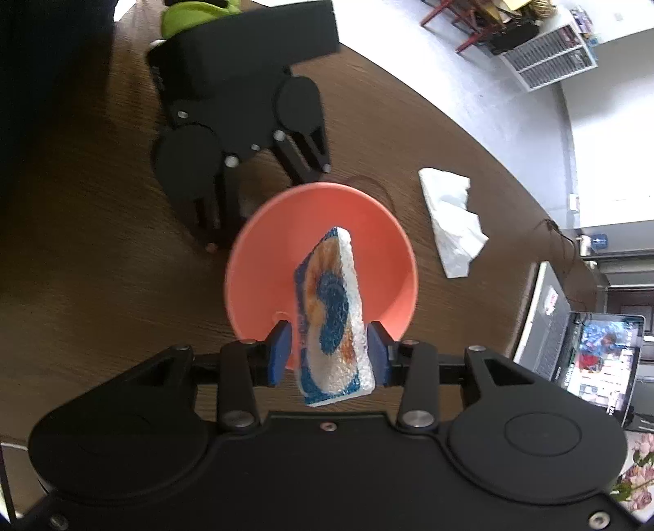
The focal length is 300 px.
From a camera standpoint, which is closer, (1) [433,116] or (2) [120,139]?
(2) [120,139]

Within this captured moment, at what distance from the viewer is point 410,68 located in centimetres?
139.9

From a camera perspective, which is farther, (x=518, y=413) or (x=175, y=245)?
(x=175, y=245)

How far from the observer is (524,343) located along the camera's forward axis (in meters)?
0.527

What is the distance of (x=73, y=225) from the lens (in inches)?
8.48

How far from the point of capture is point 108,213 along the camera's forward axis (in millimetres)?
234

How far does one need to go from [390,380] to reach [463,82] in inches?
86.68

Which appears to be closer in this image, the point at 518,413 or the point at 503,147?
the point at 518,413

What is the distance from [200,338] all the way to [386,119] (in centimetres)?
36.7

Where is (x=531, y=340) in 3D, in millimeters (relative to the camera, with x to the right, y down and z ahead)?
(428, 142, 543)

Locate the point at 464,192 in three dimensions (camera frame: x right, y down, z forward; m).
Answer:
(0.217, -0.135, 0.455)

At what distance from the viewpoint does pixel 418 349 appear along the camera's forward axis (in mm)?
96

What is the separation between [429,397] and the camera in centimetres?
6.8

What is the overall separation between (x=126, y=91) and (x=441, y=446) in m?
0.388

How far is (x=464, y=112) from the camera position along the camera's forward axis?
1.589 metres

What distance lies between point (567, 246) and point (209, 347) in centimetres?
90.6

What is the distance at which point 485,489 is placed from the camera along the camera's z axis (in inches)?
1.44
